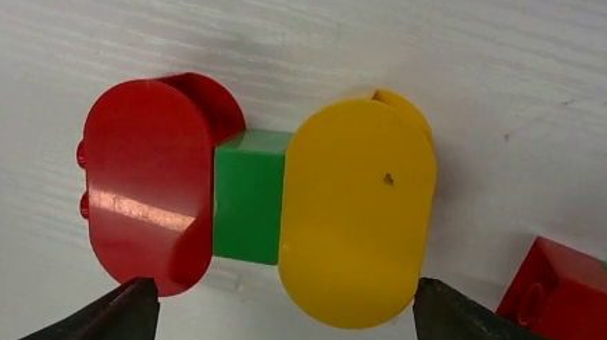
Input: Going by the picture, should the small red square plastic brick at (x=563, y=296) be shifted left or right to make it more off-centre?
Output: right
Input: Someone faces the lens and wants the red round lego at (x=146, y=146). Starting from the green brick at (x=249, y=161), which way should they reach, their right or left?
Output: right
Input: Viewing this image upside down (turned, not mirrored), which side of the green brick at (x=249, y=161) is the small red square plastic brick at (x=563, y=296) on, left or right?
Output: left
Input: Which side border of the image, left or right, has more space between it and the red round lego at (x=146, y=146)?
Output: right
